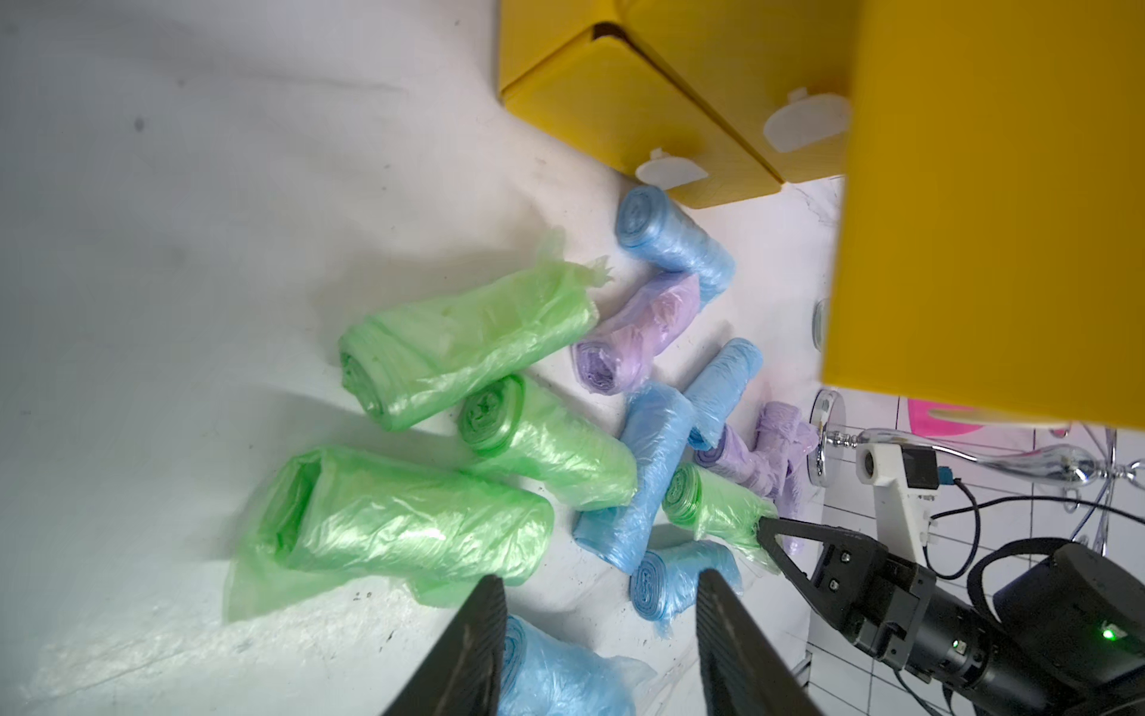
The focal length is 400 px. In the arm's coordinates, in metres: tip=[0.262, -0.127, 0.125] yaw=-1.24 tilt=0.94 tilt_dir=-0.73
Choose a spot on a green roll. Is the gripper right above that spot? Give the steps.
Green roll: at (526, 438)
Spot straight below the gripper: (425, 498)
Offset right in the picture ≈ 0.042 m
Offset up in the picture ≈ 0.013 m
Picture right, in the arm's axes = (cos(yaw), sin(yaw)) = (cos(-1.24), sin(-1.24)) = (0.325, -0.946)
Picture up, in the arm's axes = (-sin(yaw), cos(yaw)) = (0.946, 0.325)
Move = offset right · picture right + offset up · picture up = 0.042 · (0.325, -0.946) + 0.013 · (0.946, 0.325) = (0.026, -0.036) m
Goal = tip + move = (0.262, -0.127) + (0.026, -0.036) = (0.288, -0.163) m
Length of the move = √(0.026² + (-0.036)²) = 0.044 m
Lined up (within 0.02 m)? 0.044 ≥ 0.02, so no
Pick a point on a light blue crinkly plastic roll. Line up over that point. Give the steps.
Light blue crinkly plastic roll: at (717, 389)
Spot straight below the gripper: (425, 498)
Offset right in the picture ≈ 0.243 m
Offset up in the picture ≈ 0.013 m
Picture right, in the arm's axes = (cos(yaw), sin(yaw)) = (cos(-1.24), sin(-1.24)) = (0.325, -0.946)
Picture up, in the arm's axes = (-sin(yaw), cos(yaw)) = (0.946, 0.325)
Move = offset right · picture right + offset up · picture up = 0.243 · (0.325, -0.946) + 0.013 · (0.946, 0.325) = (0.091, -0.226) m
Goal = tip + move = (0.262, -0.127) + (0.091, -0.226) = (0.353, -0.353) m
Length of the move = √(0.091² + (-0.226)²) = 0.244 m
Lined up already (within 0.02 m)? 0.244 ≥ 0.02, so no
